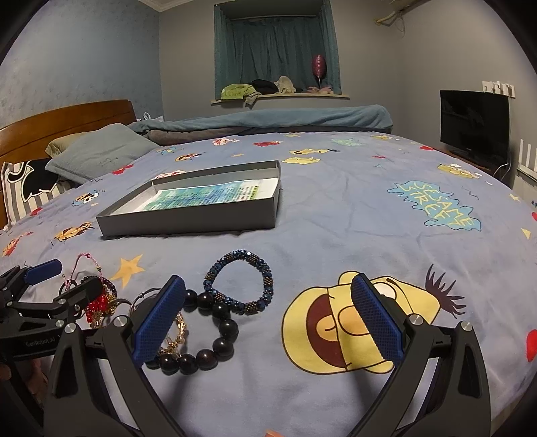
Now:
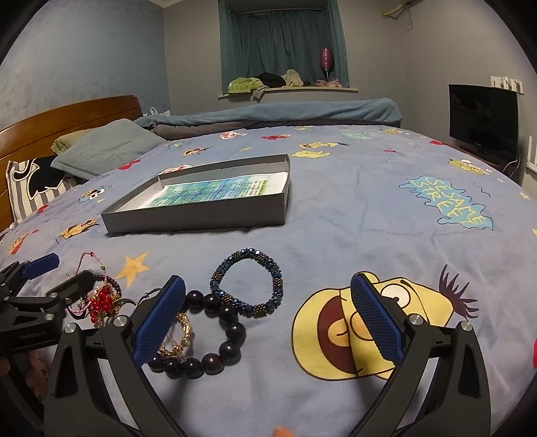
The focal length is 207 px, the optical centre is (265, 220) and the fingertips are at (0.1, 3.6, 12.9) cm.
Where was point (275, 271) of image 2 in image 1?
[266, 271]
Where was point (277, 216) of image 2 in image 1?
[268, 219]
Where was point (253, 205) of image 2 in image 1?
[245, 209]
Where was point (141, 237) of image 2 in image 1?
[136, 239]
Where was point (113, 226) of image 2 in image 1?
[108, 229]
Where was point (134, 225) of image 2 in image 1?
[129, 228]
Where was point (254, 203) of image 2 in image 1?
[246, 207]
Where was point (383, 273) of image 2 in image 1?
[368, 272]
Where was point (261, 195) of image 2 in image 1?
[253, 200]
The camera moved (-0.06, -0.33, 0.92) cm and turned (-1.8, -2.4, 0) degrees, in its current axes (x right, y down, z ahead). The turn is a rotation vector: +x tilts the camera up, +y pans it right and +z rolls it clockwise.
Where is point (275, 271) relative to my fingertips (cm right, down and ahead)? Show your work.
Match in image 1: (266, 271)
Lens distortion: small
With the camera's turn undone = (266, 271) rotated by (1.8, 2.4, 0) degrees = (275, 264)
Shift in y = 264 − 271 = -7 px, too small to triangulate
Estimated depth ≈ 15.9 cm
Right of the camera = (x − centre x) × depth / focal length = (275 − 265) × 15.9 / 207 = 0.8 cm
Down from the camera = (y − centre y) × depth / focal length = (271 − 220) × 15.9 / 207 = 3.9 cm
From the fingertips = (right, down, depth) − fingertips = (0.8, 3.9, 15.9) − (0.1, 3.6, 12.9) = (0.7, 0.3, 3.0) cm
Would the fingertips close on that exact spot? no
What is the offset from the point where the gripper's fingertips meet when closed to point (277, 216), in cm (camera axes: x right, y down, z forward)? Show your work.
Match in image 1: (268, 219)
Lens distortion: small
With the camera's turn undone = (268, 219) rotated by (1.8, 2.4, 0) degrees = (277, 212)
Shift in y = 212 − 216 = -4 px, too small to triangulate
Estimated depth ≈ 21.4 cm
Right of the camera = (x − centre x) × depth / focal length = (277 − 265) × 21.4 / 207 = 1.2 cm
Down from the camera = (y − centre y) × depth / focal length = (216 − 220) × 21.4 / 207 = -0.4 cm
From the fingertips = (right, down, depth) − fingertips = (1.2, -0.4, 21.4) − (0.1, 3.6, 12.9) = (1.1, -4.0, 8.5) cm
Would the fingertips close on that exact spot? no
